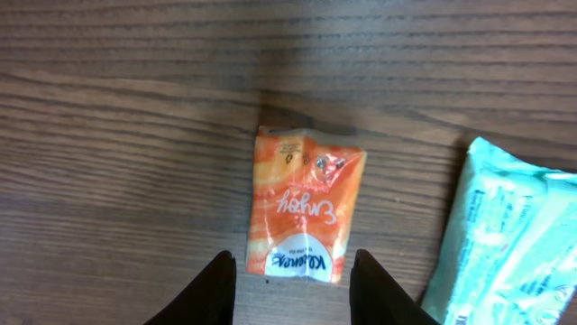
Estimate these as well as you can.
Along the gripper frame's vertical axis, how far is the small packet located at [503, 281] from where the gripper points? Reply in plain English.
The gripper should go 0.051 m down.
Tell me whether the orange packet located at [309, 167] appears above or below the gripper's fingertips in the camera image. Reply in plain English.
The orange packet located at [309, 167] appears above the gripper's fingertips in the camera image.
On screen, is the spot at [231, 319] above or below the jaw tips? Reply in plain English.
In the photo, the spot at [231, 319] is below the jaw tips.
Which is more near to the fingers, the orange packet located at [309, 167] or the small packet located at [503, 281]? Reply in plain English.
The orange packet.
